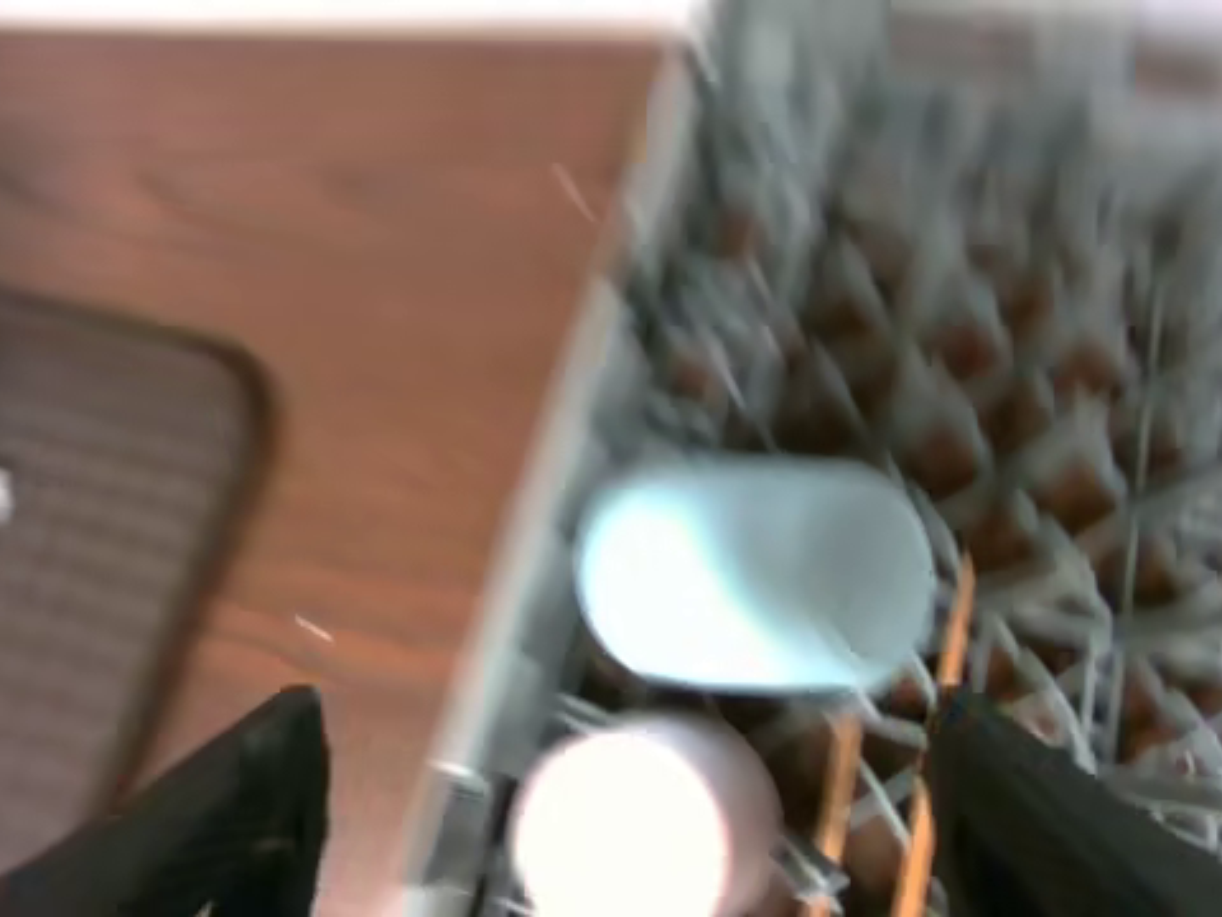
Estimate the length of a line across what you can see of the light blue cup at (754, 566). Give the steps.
Physical size ≈ 6.8 cm
Edge pixels: (748, 693), (760, 456)
Size in pixels = √((760 − 748)² + (693 − 456)²) = 237 px
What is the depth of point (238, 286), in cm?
40.9
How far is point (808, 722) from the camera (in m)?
0.316
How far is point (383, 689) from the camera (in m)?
0.343
